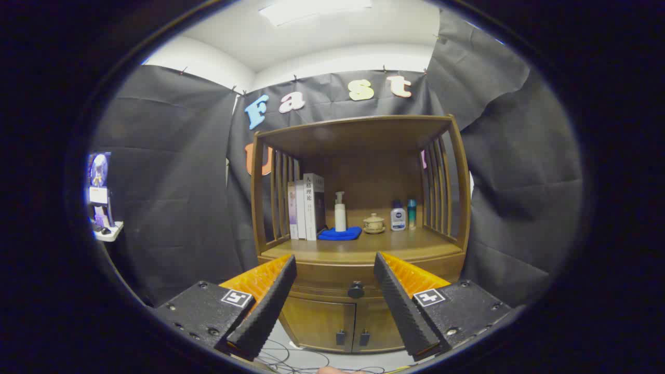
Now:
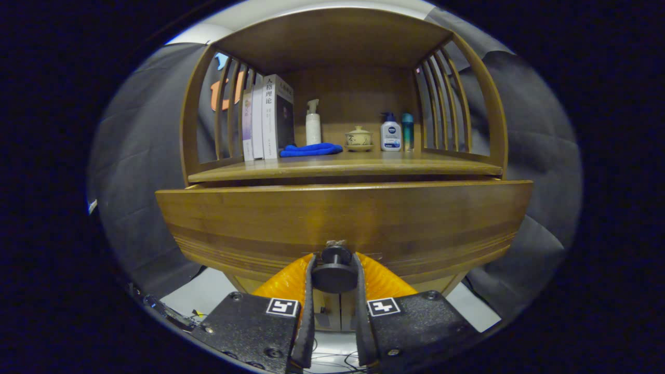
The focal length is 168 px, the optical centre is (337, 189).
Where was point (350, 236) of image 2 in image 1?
[367, 284]
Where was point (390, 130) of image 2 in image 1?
[397, 215]
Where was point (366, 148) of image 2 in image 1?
[379, 231]
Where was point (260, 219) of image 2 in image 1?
[329, 278]
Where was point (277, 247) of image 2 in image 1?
[334, 289]
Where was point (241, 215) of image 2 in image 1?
[319, 276]
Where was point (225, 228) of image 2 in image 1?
[307, 281]
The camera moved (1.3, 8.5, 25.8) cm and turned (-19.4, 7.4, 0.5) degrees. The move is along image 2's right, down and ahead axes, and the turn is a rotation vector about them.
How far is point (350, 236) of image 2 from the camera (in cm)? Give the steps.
Match in image 1: (367, 284)
Lens distortion: too large to triangulate
Estimated depth ≈ 16.1 cm
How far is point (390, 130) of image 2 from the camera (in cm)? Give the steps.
Match in image 1: (397, 215)
Lens distortion: too large to triangulate
Estimated depth ≈ 45.6 cm
